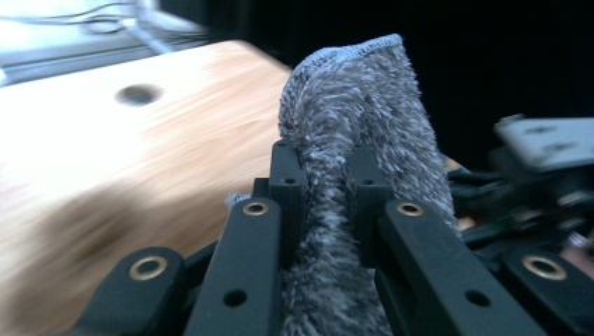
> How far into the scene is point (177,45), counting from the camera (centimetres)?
175.0 centimetres
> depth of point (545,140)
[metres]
0.202 metres
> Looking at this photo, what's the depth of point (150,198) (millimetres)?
297 millimetres
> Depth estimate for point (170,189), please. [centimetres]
30.9 centimetres
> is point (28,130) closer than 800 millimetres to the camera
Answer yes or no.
Yes
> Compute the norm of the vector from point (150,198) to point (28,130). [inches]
6.4 inches
